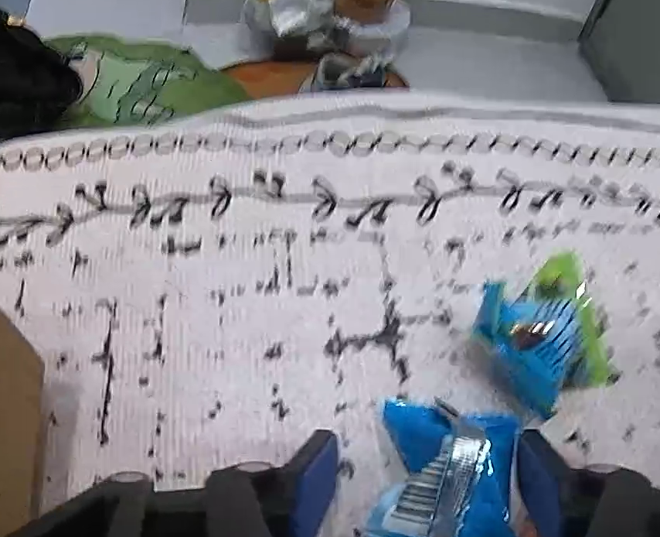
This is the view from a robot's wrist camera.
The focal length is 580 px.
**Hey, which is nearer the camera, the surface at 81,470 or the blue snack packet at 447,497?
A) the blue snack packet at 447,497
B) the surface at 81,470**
A

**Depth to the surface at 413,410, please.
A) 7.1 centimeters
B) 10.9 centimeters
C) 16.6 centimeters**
C

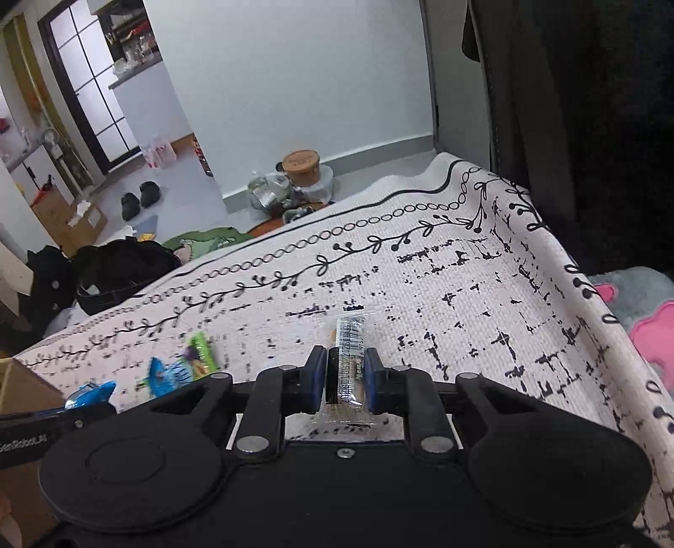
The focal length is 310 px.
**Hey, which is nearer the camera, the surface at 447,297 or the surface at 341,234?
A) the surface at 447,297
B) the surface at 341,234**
A

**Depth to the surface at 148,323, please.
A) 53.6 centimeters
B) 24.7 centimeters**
B

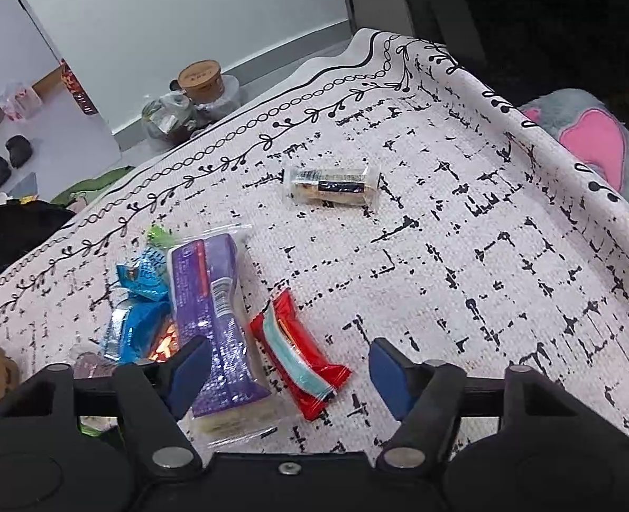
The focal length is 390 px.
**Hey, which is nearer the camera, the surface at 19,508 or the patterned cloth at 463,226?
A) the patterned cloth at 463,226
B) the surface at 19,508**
B

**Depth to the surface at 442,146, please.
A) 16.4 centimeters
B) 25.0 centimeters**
B

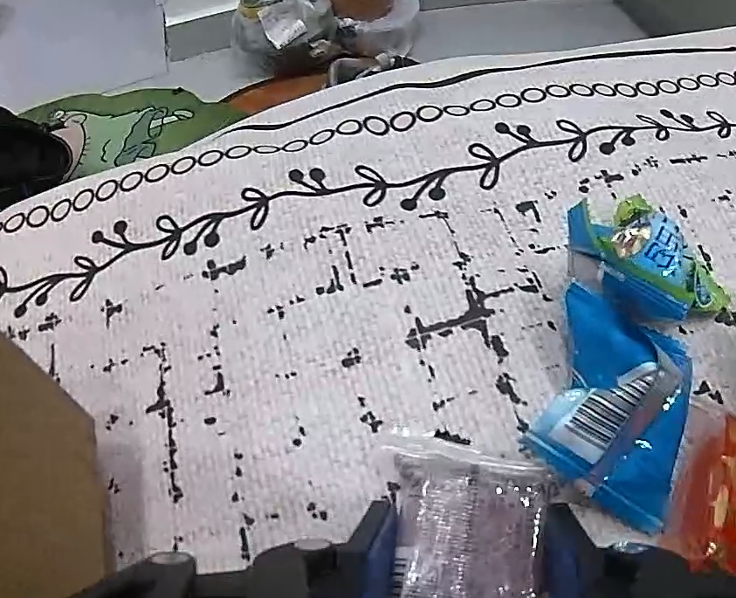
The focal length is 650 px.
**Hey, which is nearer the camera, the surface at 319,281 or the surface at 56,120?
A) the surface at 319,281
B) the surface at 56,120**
A

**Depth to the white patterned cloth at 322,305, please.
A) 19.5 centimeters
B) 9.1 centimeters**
A

